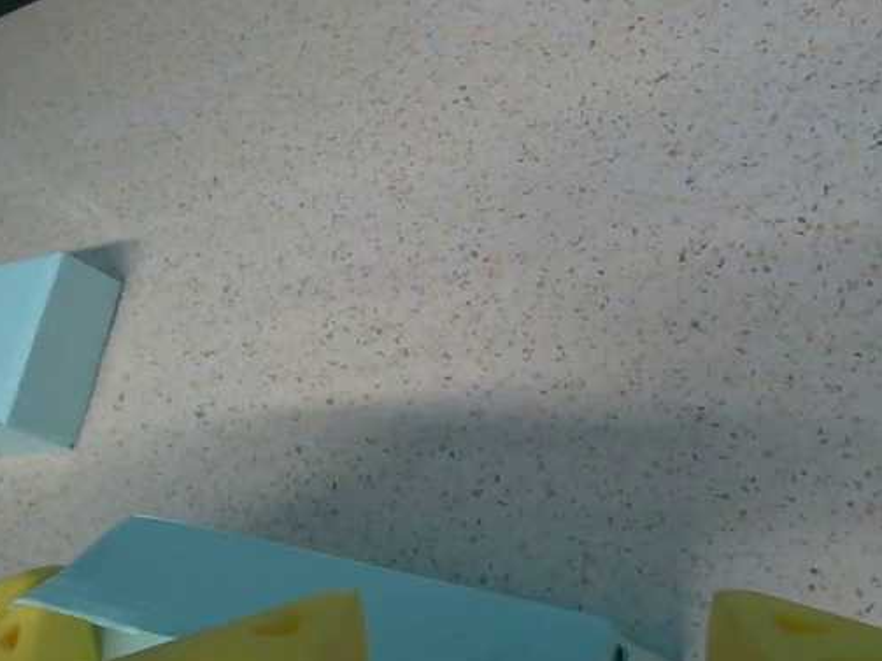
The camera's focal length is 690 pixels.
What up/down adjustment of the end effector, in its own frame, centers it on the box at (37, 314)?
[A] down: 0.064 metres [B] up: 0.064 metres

[A] down: 0.064 metres

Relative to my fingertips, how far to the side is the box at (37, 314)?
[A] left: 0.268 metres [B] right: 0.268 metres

[A] left: 0.268 metres

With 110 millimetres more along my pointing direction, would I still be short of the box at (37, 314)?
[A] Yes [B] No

[A] Yes

